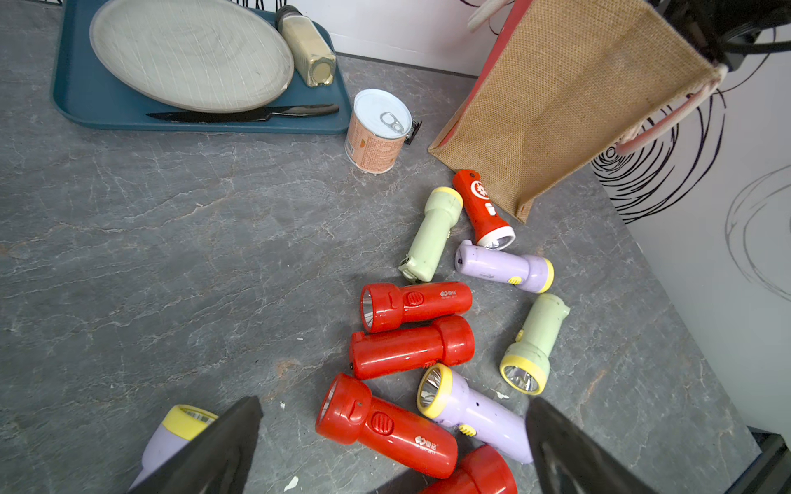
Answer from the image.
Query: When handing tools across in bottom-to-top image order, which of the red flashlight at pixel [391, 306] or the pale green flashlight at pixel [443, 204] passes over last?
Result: The pale green flashlight
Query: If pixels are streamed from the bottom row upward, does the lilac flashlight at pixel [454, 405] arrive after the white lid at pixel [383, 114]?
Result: No
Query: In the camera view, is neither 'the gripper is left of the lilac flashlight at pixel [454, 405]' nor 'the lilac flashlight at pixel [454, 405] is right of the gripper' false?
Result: Yes
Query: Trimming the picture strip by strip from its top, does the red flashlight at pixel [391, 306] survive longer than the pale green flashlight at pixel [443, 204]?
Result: Yes
